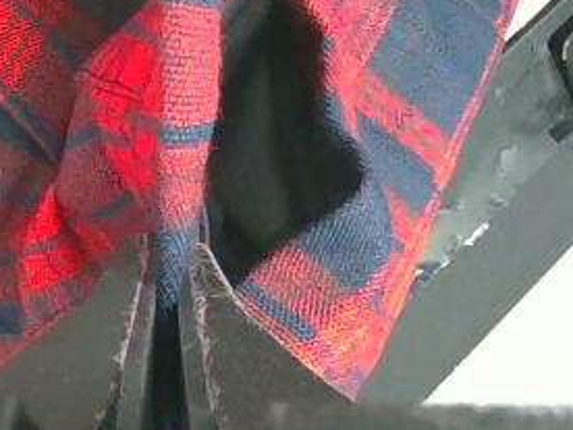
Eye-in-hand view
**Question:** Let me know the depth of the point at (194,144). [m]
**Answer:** 0.129 m or so.

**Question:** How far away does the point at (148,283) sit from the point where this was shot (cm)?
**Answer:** Around 12.2 cm.

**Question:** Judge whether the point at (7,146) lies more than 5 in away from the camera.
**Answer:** Yes.

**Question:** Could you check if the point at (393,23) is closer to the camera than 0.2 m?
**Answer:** No.

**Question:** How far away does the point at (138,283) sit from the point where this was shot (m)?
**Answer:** Depth: 0.116 m.

